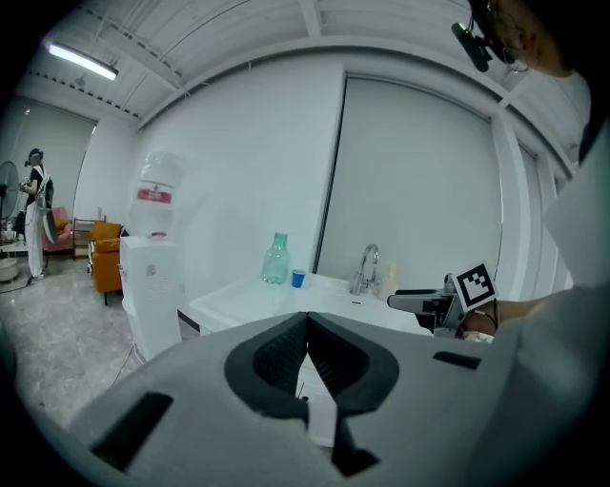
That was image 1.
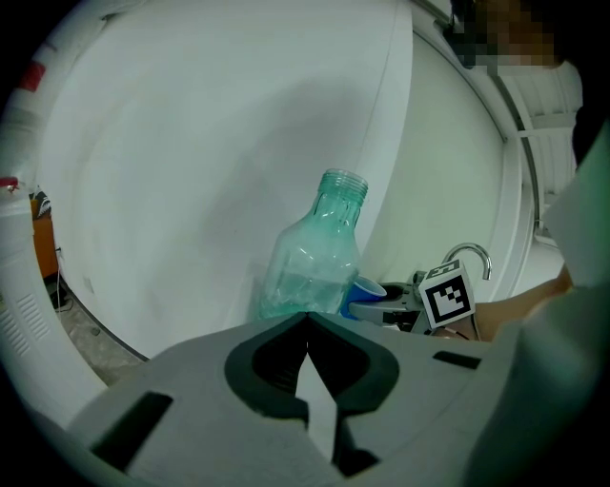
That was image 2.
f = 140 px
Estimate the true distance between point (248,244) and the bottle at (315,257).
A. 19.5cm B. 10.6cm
A. 19.5cm

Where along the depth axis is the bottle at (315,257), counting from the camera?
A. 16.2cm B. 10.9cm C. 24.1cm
A. 16.2cm

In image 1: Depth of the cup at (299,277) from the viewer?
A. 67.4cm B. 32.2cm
A. 67.4cm

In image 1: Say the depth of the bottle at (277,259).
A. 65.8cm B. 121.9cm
A. 65.8cm

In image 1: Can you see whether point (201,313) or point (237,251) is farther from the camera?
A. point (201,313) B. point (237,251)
B. point (237,251)

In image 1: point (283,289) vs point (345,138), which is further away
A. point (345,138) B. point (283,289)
A. point (345,138)

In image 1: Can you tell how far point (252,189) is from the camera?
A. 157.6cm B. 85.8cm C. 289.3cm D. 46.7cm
B. 85.8cm

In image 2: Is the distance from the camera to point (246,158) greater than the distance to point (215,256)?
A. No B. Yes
A. No

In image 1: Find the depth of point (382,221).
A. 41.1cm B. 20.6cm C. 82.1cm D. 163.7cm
C. 82.1cm

